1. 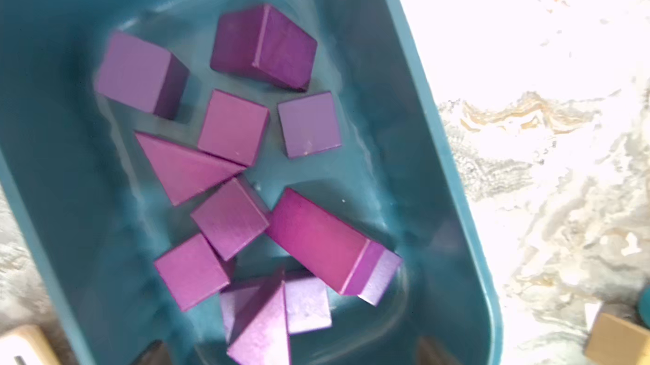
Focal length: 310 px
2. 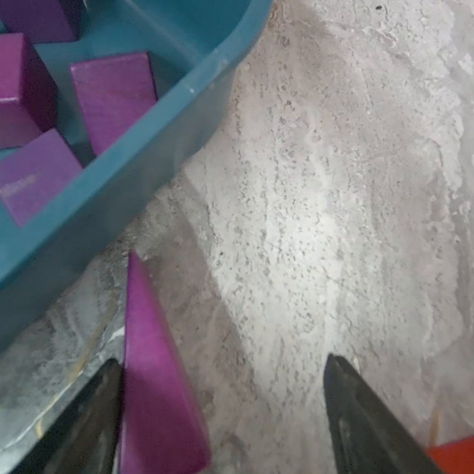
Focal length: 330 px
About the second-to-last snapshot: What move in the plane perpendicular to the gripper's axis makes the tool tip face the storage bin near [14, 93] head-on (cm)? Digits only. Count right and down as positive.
(-11.5, -5.8)

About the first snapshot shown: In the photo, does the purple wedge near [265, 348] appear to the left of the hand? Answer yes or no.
yes

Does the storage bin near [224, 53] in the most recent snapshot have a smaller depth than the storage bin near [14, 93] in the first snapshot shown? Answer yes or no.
yes

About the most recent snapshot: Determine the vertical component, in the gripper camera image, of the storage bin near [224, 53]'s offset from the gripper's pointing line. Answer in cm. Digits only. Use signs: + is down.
-8.0

